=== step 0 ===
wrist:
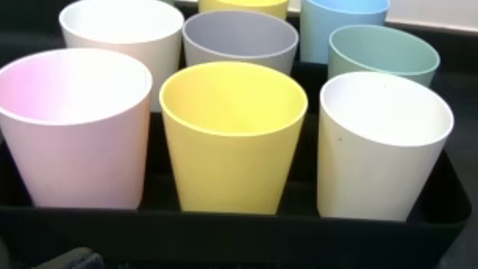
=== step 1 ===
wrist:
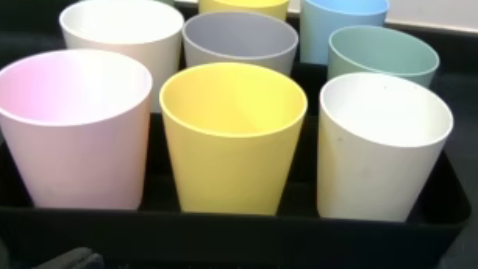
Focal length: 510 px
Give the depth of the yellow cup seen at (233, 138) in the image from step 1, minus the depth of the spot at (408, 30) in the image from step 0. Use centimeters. -27.0
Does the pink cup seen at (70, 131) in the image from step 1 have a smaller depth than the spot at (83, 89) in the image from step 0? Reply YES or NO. YES.
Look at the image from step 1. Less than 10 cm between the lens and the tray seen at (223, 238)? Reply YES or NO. NO.
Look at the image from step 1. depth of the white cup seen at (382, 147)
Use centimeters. 25.1
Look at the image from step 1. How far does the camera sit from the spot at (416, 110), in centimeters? 30.1
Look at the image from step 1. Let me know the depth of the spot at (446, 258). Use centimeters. 30.7
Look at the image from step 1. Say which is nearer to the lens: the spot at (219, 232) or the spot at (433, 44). spot at (219, 232)
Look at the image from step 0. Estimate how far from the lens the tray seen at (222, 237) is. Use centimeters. 27.8
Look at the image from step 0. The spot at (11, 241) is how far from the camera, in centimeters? 28.3
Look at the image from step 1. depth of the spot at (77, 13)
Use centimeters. 36.6
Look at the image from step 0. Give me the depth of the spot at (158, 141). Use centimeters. 34.6
